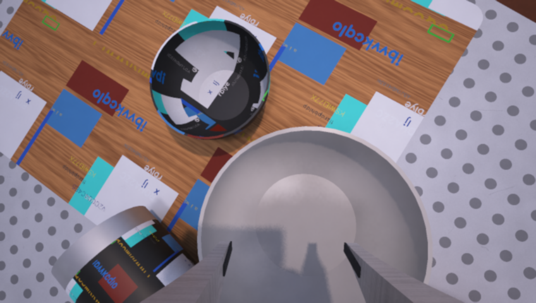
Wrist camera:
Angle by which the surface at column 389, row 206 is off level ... 53°
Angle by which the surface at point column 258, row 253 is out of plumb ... 56°
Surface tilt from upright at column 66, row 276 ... 77°
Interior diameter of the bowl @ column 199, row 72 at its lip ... 9 centimetres
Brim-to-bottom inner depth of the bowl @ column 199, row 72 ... 4 centimetres
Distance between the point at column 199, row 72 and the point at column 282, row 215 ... 14 centimetres
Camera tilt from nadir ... 8°
